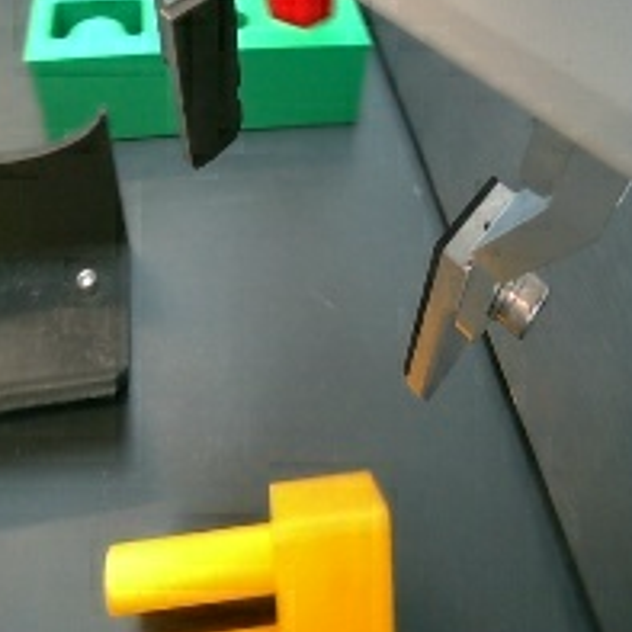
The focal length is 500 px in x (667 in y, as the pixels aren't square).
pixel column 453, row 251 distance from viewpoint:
11.2 cm
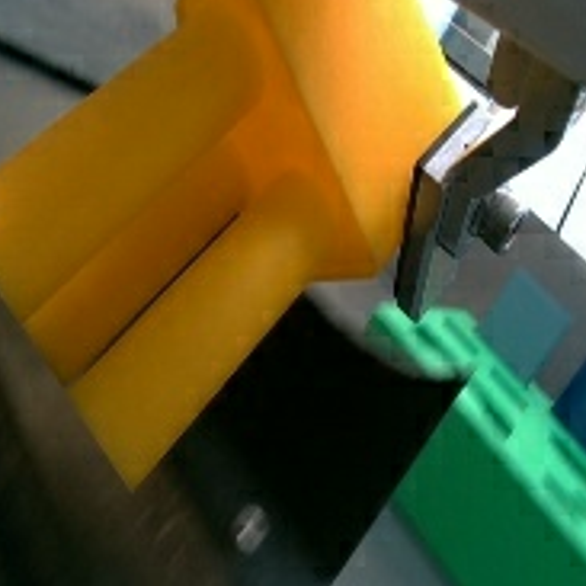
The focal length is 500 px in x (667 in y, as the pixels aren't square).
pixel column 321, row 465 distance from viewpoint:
16.1 cm
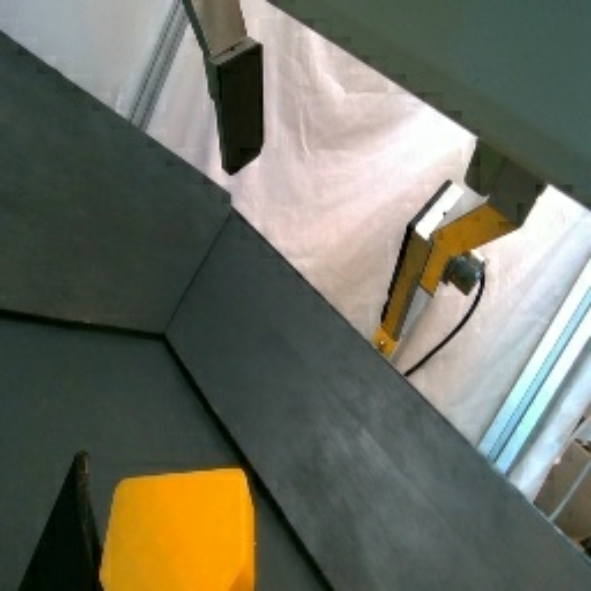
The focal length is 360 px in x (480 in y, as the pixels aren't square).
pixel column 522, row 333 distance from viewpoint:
48.1 cm
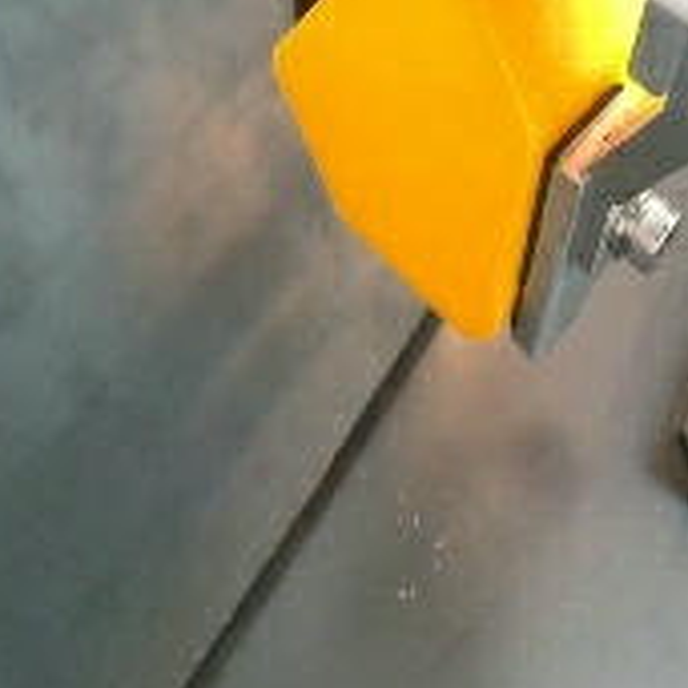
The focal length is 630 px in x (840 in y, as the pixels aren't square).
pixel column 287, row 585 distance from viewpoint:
27.2 cm
